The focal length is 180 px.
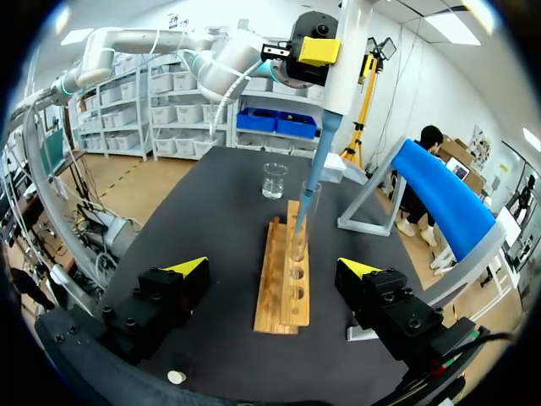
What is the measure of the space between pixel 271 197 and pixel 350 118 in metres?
2.191

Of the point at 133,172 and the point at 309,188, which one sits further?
the point at 133,172

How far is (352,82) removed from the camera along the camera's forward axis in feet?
0.347

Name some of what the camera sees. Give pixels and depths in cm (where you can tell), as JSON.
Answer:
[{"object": "test tube", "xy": [305, 208], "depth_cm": 18.9}, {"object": "glass beaker", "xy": [272, 180]}]

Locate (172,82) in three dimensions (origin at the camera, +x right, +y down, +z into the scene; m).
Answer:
(-1.208, -1.372, 1.548)

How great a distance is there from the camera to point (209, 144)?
75.49 inches

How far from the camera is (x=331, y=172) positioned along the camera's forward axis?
605mm

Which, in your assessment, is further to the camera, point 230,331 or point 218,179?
point 218,179

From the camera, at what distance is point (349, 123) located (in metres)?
2.140

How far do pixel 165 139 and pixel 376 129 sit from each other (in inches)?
113.81

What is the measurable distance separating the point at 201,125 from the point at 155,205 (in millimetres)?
1057

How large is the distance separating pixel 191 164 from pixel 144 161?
2.719 ft

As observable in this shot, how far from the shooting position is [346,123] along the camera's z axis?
2150 mm

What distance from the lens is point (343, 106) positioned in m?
0.119

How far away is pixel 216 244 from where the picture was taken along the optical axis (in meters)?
0.353

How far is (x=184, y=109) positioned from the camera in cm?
171.0

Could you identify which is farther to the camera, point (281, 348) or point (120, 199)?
point (120, 199)

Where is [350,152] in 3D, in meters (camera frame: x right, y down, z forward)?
(0.795, -0.467, 1.702)
